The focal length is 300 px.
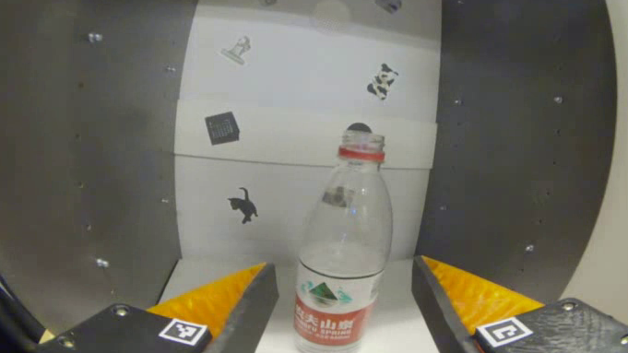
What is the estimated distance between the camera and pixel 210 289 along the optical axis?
0.125m

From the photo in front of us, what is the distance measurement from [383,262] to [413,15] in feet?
1.302

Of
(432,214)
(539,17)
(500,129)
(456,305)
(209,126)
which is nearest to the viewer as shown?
(456,305)

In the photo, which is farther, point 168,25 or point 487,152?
point 487,152

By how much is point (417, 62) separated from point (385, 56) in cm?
5.4

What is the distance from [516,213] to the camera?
0.835ft

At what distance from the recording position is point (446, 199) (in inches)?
15.27

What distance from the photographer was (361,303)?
0.201 metres

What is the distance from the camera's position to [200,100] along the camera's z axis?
0.350 metres

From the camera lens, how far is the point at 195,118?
0.354 metres

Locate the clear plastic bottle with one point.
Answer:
(342, 263)

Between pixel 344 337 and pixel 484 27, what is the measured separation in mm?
417

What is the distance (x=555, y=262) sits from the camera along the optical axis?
193 mm

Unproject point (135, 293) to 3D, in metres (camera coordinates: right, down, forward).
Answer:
(-0.163, 0.131, 0.214)

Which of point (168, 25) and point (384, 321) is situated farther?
point (384, 321)

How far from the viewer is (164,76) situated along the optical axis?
27.1 centimetres

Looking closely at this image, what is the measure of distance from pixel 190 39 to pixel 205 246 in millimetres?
329

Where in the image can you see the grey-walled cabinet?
(62, 133)

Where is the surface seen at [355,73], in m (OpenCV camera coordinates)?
(0.056, -0.159, 0.376)
